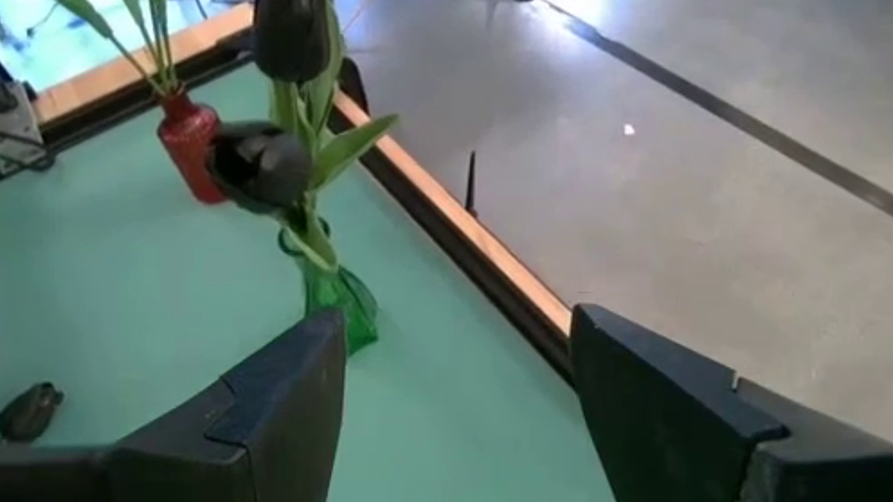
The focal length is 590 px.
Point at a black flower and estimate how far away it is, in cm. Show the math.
Location: (258, 162)
Endpoints: (213, 142), (305, 192)
Size in pixels = √((305 − 213)² + (192 − 142)²) = 105 px
Physical size ≈ 3.6 cm
Depth = focal length × physical size ÷ size in pixels = 590 × 3.6 ÷ 105 = 20.2 cm
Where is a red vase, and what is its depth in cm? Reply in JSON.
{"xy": [186, 130], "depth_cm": 54.4}
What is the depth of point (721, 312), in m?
1.398
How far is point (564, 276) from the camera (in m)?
1.513
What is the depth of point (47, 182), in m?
0.655
